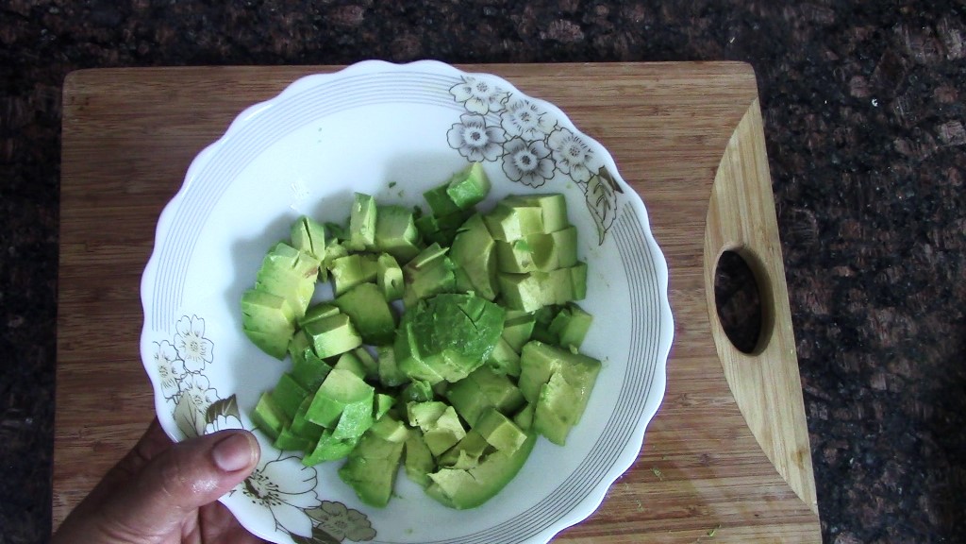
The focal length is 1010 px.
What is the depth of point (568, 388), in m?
0.378
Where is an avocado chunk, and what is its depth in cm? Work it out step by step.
Location: (479, 477)
Edge pixels: (435, 499), (535, 441)
Apparent size = √((535 − 435)² + (499 − 441)²) = 116 px
Real size ≈ 4.3 cm
Distance from the camera = focal length × real size ÷ apparent size = 1010 × 4.3 ÷ 116 = 37.4 cm
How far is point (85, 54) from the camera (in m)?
0.455
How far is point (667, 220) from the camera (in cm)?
43.0
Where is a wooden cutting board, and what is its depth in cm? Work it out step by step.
Location: (656, 150)
Edge pixels: (65, 214), (790, 331)
Apparent size = √((790 − 65)² + (331 − 214)²) = 734 px
Real size ≈ 30.9 cm
Distance from the camera = focal length × real size ÷ apparent size = 1010 × 30.9 ÷ 734 = 42.5 cm
